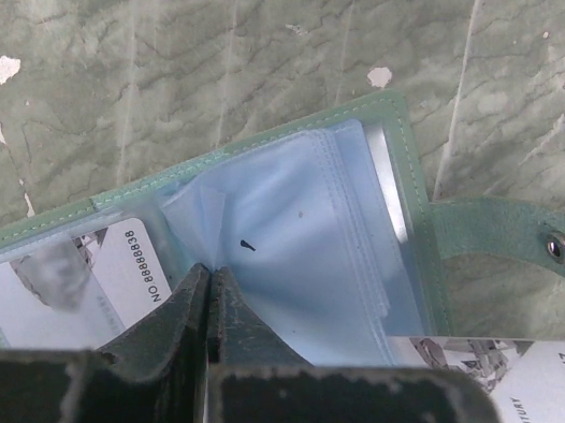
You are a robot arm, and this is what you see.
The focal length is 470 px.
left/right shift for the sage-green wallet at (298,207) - 1 inch right
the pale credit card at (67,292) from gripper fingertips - 2 inches
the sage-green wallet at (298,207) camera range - 6 inches
